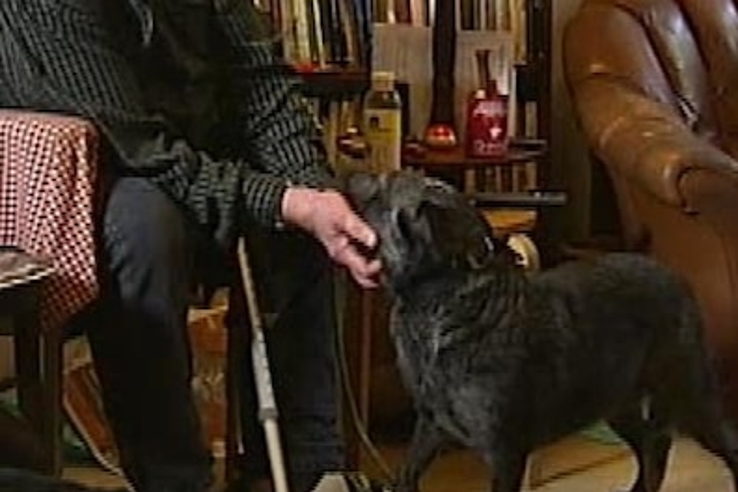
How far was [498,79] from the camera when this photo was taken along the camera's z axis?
13.2 ft

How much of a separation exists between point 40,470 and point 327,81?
2.03m

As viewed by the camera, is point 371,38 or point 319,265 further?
point 371,38

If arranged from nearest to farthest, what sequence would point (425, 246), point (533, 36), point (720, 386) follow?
point (425, 246) < point (720, 386) < point (533, 36)

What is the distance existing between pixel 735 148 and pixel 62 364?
67.5 inches

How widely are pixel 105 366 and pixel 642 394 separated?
833 millimetres

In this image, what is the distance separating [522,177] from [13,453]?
86.0 inches

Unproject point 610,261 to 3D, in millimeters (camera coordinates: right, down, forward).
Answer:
(359, 24, 3183)

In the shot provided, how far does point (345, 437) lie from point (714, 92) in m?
1.20

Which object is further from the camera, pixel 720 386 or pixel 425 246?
pixel 720 386

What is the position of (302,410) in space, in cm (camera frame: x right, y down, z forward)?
(-10, 24, 316)

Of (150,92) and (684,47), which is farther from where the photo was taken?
(684,47)

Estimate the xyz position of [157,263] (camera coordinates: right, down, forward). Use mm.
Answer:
(-277, 23, 2817)

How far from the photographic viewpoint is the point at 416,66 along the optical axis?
4.06 metres

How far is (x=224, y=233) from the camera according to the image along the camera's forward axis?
9.63ft

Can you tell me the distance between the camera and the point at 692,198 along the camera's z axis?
3.64 metres

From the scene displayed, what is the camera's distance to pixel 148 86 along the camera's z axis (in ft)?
10.0

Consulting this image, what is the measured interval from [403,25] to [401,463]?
930mm

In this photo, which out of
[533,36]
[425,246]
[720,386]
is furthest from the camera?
[533,36]

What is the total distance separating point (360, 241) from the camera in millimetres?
2906

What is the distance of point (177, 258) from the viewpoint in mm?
2843

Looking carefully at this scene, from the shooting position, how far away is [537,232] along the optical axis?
172 inches

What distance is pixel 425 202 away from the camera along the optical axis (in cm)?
288
